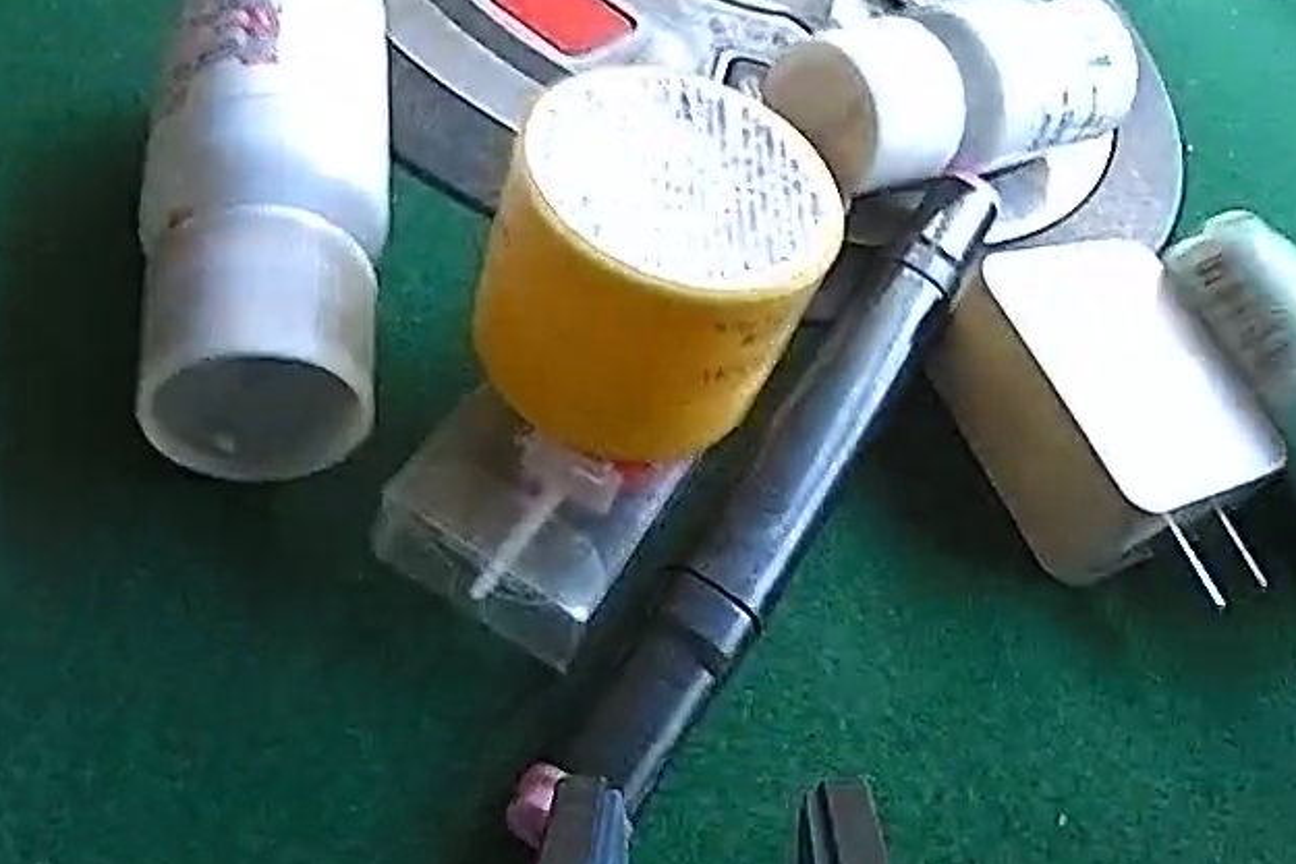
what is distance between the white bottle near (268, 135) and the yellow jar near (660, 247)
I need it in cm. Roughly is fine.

5 centimetres

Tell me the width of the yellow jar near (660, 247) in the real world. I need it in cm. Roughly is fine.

4 centimetres

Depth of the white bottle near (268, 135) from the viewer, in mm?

149 millimetres

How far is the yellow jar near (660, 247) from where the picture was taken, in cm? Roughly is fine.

14 centimetres

